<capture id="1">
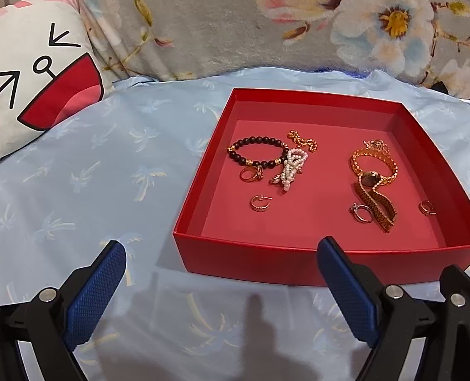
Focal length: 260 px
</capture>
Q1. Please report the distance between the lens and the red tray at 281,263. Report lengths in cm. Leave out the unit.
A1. 15.3

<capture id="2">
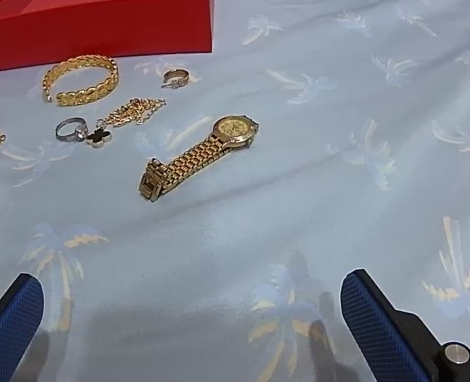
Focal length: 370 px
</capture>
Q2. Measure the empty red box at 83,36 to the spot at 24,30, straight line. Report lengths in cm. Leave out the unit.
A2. 5.1

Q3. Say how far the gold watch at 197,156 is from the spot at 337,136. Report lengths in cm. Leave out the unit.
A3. 7.9

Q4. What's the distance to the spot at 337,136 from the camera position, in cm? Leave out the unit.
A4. 20.2

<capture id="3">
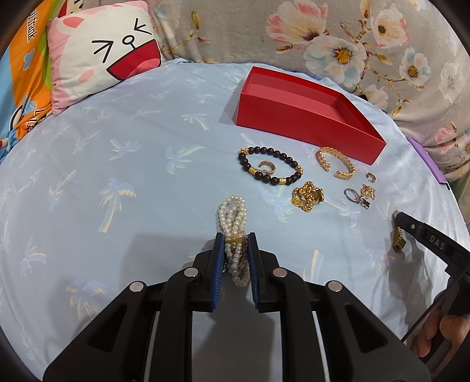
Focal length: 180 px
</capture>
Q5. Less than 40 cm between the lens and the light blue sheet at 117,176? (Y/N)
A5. Y.

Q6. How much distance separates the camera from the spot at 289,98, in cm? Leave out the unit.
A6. 36.4

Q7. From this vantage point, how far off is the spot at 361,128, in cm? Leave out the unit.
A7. 27.8

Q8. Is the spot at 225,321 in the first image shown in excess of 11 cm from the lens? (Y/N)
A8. Y.

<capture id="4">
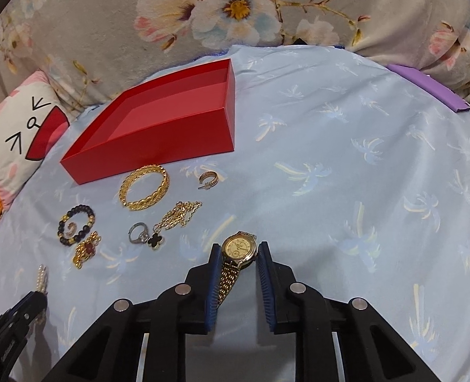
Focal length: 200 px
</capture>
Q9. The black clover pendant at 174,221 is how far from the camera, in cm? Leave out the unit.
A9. 16.1

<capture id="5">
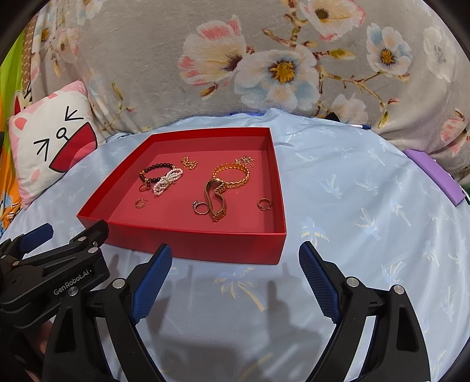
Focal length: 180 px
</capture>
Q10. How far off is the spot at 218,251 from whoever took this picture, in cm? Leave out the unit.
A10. 15.9

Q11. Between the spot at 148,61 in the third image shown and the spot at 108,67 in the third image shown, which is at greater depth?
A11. spot at 148,61 in the third image shown

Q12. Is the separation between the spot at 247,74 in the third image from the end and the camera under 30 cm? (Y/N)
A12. N.

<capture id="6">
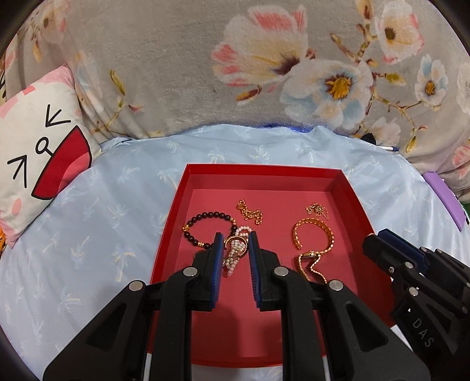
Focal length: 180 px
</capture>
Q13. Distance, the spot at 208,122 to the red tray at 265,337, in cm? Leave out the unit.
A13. 41.4

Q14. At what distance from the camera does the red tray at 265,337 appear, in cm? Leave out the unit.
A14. 13.6

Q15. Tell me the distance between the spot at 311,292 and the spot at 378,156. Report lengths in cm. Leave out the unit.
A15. 41.6

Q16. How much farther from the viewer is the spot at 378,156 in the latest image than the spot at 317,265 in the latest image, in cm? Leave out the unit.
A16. 12.9

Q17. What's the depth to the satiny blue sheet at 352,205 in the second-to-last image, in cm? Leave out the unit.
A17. 22.1

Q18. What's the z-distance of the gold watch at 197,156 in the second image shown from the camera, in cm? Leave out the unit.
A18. 19.0

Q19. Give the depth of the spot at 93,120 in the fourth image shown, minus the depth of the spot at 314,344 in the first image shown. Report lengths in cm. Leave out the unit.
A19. 14.2

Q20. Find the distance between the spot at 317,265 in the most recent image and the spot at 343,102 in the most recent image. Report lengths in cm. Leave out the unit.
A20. 35.3

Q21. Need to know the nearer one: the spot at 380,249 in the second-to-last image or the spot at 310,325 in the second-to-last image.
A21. spot at 310,325 in the second-to-last image

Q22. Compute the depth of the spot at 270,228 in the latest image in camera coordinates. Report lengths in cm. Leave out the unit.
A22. 23.4

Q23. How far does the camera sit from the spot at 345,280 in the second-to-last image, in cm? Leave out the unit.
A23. 6.6

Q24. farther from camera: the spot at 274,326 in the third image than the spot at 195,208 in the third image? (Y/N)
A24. N.

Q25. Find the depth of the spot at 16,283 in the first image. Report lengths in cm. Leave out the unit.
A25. 15.6

